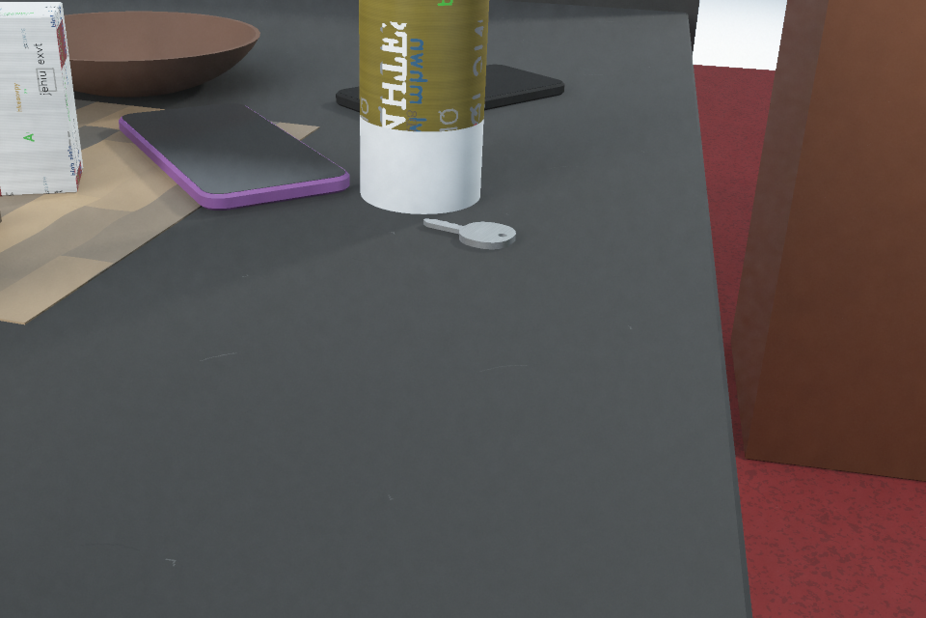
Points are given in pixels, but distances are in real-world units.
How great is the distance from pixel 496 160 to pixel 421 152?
101mm

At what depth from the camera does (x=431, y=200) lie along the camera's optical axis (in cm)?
48.8

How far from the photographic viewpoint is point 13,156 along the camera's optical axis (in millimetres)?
482

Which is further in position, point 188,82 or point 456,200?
point 188,82

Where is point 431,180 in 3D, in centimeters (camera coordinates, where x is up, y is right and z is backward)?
(6.0, -1.5, -48.3)

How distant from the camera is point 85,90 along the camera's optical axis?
64.2 centimetres

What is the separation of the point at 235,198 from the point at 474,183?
113 millimetres

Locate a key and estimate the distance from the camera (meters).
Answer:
[477, 233], 0.461 meters

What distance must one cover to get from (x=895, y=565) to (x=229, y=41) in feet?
4.32

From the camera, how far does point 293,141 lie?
0.56m

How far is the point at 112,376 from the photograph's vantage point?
0.34 m

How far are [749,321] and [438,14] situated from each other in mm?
1611

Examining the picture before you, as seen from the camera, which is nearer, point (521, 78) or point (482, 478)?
point (482, 478)

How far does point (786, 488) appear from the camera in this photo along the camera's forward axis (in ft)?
5.74

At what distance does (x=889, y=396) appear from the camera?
1.72 meters

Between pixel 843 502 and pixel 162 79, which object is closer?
pixel 162 79

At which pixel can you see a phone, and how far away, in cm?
(231, 156), 53.0 cm

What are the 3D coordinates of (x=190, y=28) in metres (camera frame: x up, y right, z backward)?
(0.204, -0.199, -0.752)

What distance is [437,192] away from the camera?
0.49 m
